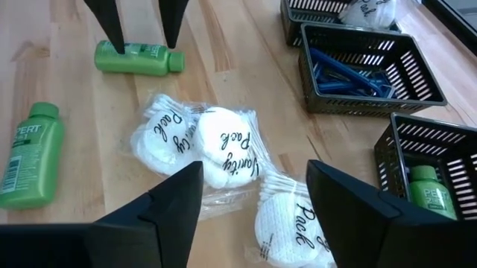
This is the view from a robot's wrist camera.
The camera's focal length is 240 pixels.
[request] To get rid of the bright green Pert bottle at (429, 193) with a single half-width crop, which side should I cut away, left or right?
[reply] right
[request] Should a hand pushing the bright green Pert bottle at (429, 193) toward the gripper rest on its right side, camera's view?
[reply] yes
